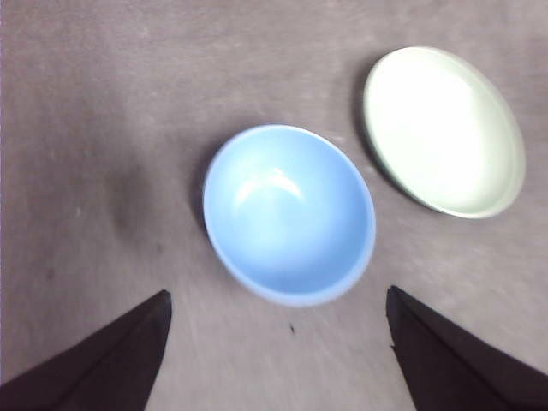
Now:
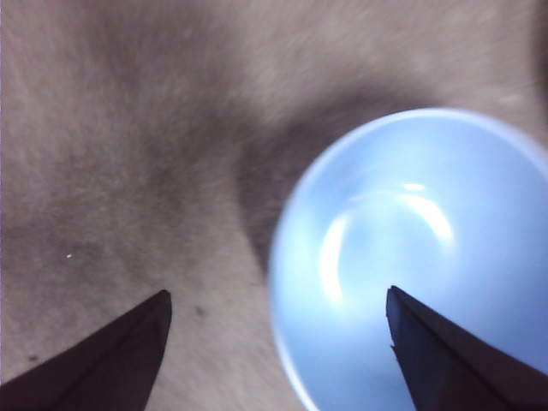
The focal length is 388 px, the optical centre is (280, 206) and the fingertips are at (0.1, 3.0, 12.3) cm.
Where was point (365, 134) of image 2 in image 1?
[247, 137]
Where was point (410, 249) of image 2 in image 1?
[282, 208]
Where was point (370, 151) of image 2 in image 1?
[252, 149]
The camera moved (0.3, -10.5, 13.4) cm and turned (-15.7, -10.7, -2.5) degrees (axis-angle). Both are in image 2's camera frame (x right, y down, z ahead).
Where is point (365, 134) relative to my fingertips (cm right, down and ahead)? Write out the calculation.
Match in image 1: (247, 137)
Lens distortion: small
With the camera's turn undone = (247, 137) rotated by (15.7, 10.7, 2.5) degrees = (326, 18)
Shift in y = 18 - 134 = -116 px
Pixels from centre = 18 - 206 = -188 px
Depth = (focal length * move down - pixels from centre * move ahead) / shift = (388 * (-10.5) - (-188) * 13.4) / (-116) = (-4074 - (-2519.2)) / (-116) = -1554.8 / (-116) = 13.4 cm
Right of the camera = (x - centre x) * depth / focal length = (365 - 280) * 13.4 / 388 = 2.9 cm
Down from the camera = (y - centre y) * depth / focal length = (134 - 206) * 13.4 / 388 = -2.5 cm
From the fingertips = (right, down, depth) - fingertips = (2.9, -2.5, 13.4) - (0.1, 3.0, 12.3) = (2.8, -5.5, 1.1) cm
Would the fingertips close on that exact spot? no
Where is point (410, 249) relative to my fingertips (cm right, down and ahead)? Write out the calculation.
Match in image 1: (282, 208)
Lens distortion: small
With the camera's turn undone = (282, 208) rotated by (15.7, 10.7, 2.5) degrees = (360, 100)
Shift in y = 100 - 249 = -149 px
Pixels from centre = 100 - 206 = -106 px
Depth = (focal length * move down - pixels from centre * move ahead) / shift = (388 * (-10.5) - (-106) * 13.4) / (-149) = (-4074 - (-1420.4)) / (-149) = -2653.6 / (-149) = 17.8 cm
Right of the camera = (x - centre x) * depth / focal length = (410 - 280) * 17.8 / 388 = 6.0 cm
Down from the camera = (y - centre y) * depth / focal length = (249 - 206) * 17.8 / 388 = 2.0 cm
From the fingertips = (right, down, depth) - fingertips = (6.0, 2.0, 17.8) - (0.1, 3.0, 12.3) = (5.9, -1.0, 5.5) cm
Would the fingertips close on that exact spot? no
